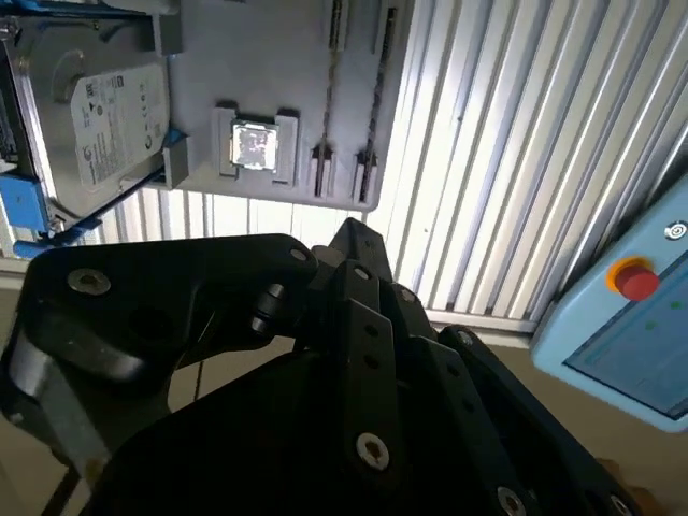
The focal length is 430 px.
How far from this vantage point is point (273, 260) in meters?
0.101

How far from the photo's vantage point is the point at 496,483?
6.5 centimetres

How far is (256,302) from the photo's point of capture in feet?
0.336

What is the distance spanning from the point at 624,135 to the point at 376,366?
356 mm

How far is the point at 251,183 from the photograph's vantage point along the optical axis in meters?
0.350

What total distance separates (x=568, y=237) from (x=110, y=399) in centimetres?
39.9

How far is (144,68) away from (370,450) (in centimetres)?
29.2

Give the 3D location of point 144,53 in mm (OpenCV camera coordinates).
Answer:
(-128, -132, 272)

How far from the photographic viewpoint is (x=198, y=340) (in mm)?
94

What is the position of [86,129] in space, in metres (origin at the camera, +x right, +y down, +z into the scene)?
(-0.137, -0.068, 0.225)

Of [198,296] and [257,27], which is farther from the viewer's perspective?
[257,27]

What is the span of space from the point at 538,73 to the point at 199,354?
0.325 meters

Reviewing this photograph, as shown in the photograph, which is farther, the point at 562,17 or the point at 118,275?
the point at 562,17

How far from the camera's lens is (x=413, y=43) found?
0.308m

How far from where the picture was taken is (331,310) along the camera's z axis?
101mm

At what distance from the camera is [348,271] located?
113 mm

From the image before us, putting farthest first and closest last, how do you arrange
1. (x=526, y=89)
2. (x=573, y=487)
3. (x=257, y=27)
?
(x=526, y=89) > (x=257, y=27) > (x=573, y=487)

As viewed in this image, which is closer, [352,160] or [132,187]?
[132,187]

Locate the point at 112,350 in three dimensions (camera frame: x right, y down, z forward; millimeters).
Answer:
(-35, 14, 64)

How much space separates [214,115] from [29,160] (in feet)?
0.475

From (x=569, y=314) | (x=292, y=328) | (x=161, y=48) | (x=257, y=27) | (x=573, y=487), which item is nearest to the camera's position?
(x=573, y=487)

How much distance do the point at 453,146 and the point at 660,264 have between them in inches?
8.02

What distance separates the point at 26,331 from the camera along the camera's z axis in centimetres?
6.6
